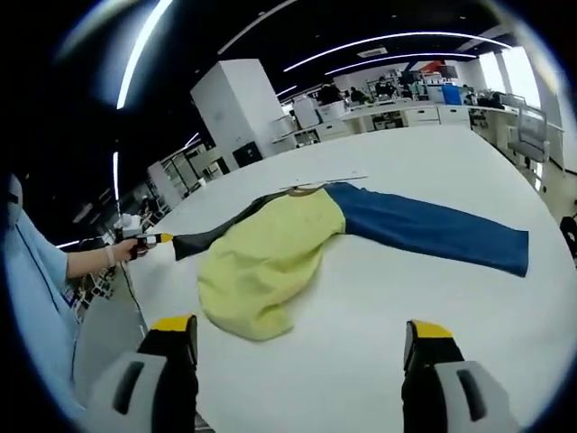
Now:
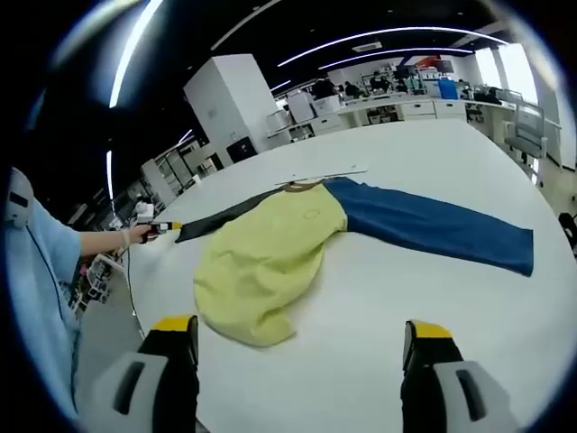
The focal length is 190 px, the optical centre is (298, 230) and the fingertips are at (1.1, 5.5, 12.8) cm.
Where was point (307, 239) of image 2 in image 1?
[307, 241]
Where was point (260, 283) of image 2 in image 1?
[260, 281]
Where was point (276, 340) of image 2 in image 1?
[273, 334]
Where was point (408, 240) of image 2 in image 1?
[405, 242]
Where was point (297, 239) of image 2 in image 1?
[297, 241]
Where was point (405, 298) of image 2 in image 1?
[401, 298]
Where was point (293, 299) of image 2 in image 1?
[291, 295]
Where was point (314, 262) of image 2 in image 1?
[312, 262]
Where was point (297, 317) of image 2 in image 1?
[295, 313]
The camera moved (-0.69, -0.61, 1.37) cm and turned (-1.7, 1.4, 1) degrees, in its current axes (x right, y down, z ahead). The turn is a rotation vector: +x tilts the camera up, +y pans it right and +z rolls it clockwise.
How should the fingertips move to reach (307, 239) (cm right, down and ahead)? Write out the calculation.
Match in image 1: (307, 241)
Lens distortion: small
Without the rotation = (307, 241) rotated by (1.7, -1.4, -1) degrees = (302, 235)
Disparity in x = 302 − 307 = -5 px, too small to triangulate
Depth by eye ≈ 28.9 cm
Right of the camera = (x − centre x) × depth / focal length = (307 − 298) × 28.9 / 190 = 1.4 cm
Down from the camera = (y − centre y) × depth / focal length = (239 − 230) × 28.9 / 190 = 1.4 cm
From the fingertips = (right, down, depth) − fingertips = (1.4, 1.4, 28.9) − (1.1, 5.5, 12.8) = (0.3, -4.1, 16.1) cm
Between the fingers? no
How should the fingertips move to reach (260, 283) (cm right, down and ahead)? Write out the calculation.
Match in image 1: (260, 281)
Lens distortion: small
Without the rotation = (260, 281) rotated by (1.7, -1.4, -1) degrees = (256, 276)
Disparity in y = 276 − 283 = -7 px, too small to triangulate
Depth by eye ≈ 24.8 cm
Right of the camera ≈ -5.2 cm
Down from the camera ≈ 7.2 cm
From the fingertips = (right, down, depth) − fingertips = (-5.2, 7.2, 24.8) − (1.1, 5.5, 12.8) = (-6.3, 1.7, 12.0) cm
Between the fingers? no
